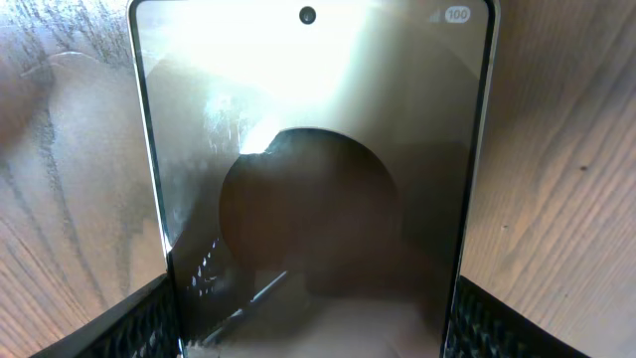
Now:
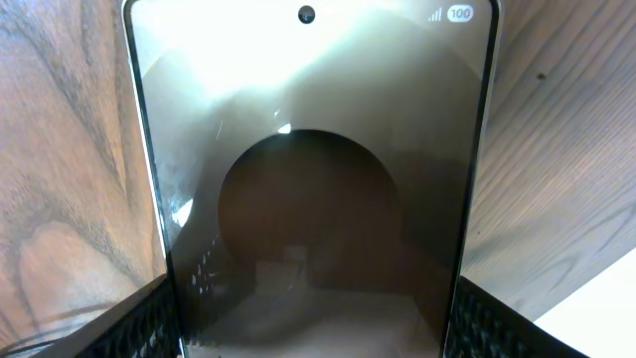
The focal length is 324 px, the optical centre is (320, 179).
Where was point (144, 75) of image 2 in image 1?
moved
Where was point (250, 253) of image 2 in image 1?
moved
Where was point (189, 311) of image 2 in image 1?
on the gripper
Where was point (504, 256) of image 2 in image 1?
[606, 312]
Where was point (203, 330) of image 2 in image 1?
moved
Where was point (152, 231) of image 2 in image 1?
hidden
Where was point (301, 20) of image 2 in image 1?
moved
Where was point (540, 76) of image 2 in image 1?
[580, 168]
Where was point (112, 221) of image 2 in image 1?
hidden
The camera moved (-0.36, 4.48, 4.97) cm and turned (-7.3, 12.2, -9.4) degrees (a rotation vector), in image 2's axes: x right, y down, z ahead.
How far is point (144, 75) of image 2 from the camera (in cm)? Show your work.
Match in image 1: it moved, so can't triangulate
Depth ≈ 7.2 cm
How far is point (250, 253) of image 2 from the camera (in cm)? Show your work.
Match in image 1: it moved, so can't triangulate
Depth ≈ 8.4 cm
